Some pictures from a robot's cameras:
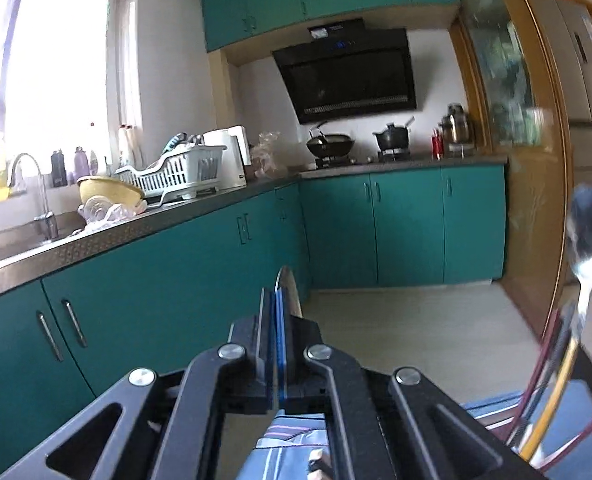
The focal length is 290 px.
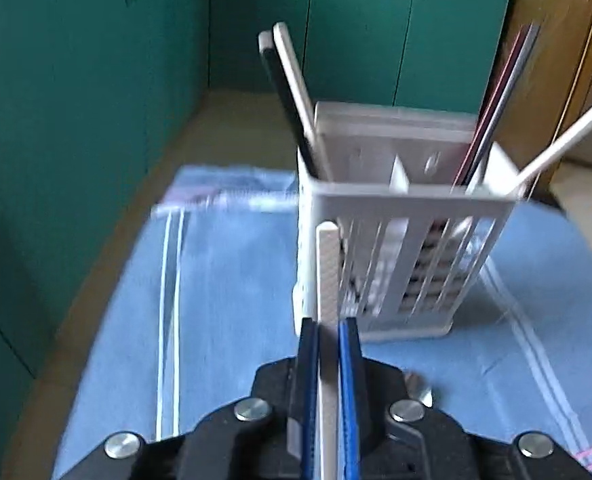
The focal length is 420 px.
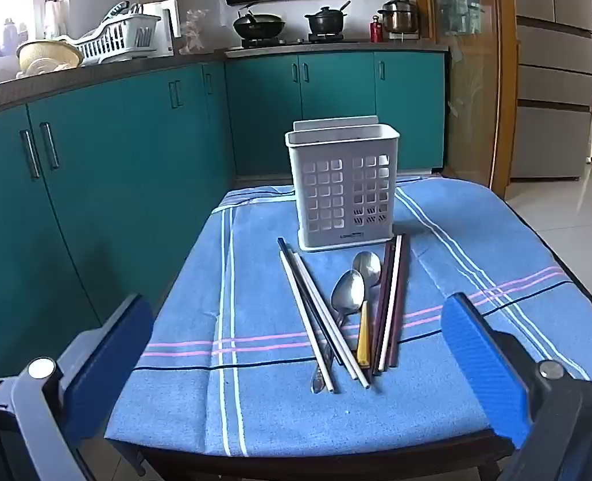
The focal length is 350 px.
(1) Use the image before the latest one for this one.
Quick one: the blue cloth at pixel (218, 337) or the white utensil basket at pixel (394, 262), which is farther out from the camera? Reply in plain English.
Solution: Comparing the blue cloth at pixel (218, 337) and the white utensil basket at pixel (394, 262), the more distant object is the blue cloth.
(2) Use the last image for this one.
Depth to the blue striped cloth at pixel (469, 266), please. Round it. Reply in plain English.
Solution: In camera coordinates, the blue striped cloth at pixel (469, 266) has a depth of 0.4 metres.
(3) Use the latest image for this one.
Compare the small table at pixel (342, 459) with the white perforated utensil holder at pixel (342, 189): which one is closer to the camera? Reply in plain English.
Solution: Of the small table at pixel (342, 459) and the white perforated utensil holder at pixel (342, 189), the camera is closer to the small table.
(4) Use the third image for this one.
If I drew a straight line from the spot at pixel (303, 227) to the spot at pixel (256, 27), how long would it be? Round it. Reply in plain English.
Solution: The straight-line distance between the spot at pixel (303, 227) and the spot at pixel (256, 27) is 1.8 metres.
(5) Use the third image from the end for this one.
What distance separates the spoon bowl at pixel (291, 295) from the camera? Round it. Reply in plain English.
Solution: The spoon bowl at pixel (291, 295) has a depth from the camera of 0.1 metres.
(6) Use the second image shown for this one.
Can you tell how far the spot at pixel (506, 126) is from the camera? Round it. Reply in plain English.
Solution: The distance from the camera to the spot at pixel (506, 126) is 1.6 metres.
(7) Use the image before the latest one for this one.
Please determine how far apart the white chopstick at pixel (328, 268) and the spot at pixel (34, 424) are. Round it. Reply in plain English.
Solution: The distance from the white chopstick at pixel (328, 268) to the spot at pixel (34, 424) is 0.8 metres.
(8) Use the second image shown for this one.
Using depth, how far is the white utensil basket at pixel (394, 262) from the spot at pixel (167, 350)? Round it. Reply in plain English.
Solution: The straight-line distance between the white utensil basket at pixel (394, 262) and the spot at pixel (167, 350) is 0.2 metres.
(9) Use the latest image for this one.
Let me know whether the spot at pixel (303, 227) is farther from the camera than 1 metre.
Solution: No.
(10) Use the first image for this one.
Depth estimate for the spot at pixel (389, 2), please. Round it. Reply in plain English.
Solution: The camera is separated from the spot at pixel (389, 2) by 1.3 metres.
